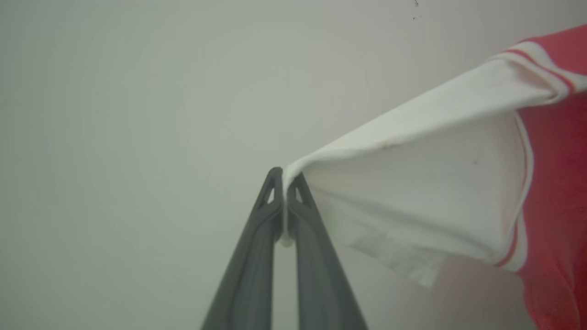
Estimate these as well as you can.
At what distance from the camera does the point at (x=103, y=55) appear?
12.7 in, roughly.
